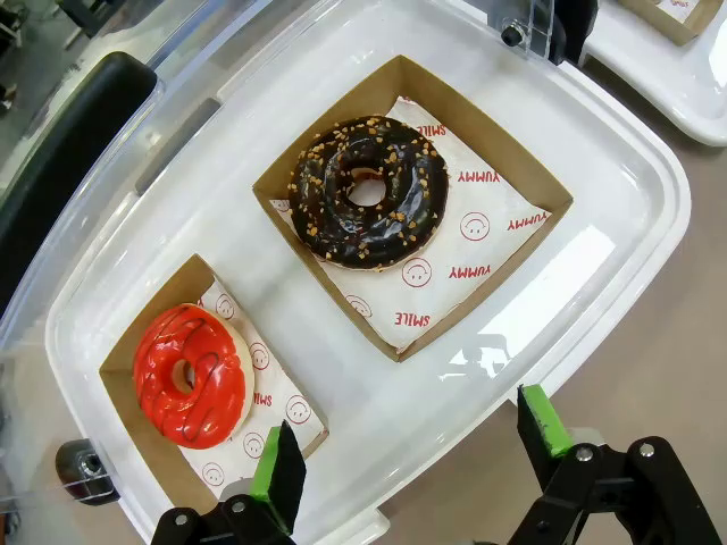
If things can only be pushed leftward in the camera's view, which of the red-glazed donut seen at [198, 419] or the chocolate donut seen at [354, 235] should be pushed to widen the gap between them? the red-glazed donut
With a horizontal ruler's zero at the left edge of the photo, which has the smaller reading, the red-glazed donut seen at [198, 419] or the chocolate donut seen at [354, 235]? the red-glazed donut
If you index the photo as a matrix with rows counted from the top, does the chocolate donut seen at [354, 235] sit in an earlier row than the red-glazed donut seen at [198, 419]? yes
